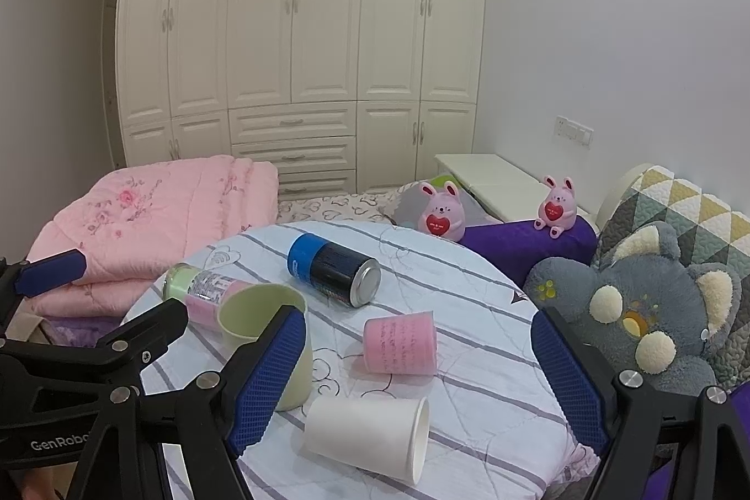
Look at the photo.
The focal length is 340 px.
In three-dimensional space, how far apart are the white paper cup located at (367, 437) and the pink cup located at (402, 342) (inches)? Looks like 4.2 in.
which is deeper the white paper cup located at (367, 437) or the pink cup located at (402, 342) The pink cup.
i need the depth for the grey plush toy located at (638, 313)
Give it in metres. Looks like 0.623 m.
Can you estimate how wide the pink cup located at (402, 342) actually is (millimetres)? I'd estimate 68 mm.
